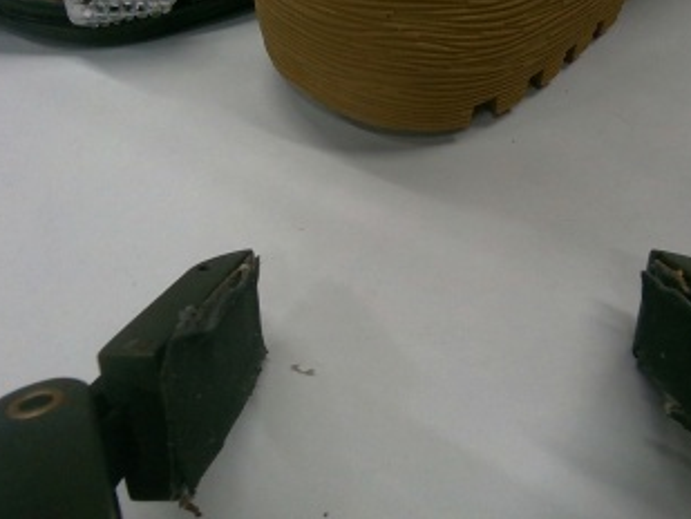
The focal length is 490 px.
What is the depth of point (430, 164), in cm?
13.3
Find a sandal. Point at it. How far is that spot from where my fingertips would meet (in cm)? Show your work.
Where the fingertips would meet: at (444, 278), depth ≈ 11.2 cm
Sandal: at (412, 54), depth ≈ 11.3 cm
Ahead = object depth - fingertip depth = 11.3 - 11.2 = 0.1 cm
Right of the fingertips ≈ -0.7 cm
Down from the fingertips ≈ -5.2 cm
Straight-line distance = √(ahead² + right² + down²) = √(0.1² + (-0.7)² + (-5.2)²) = 5.2 cm
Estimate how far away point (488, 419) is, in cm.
9.7
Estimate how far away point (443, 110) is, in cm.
12.7
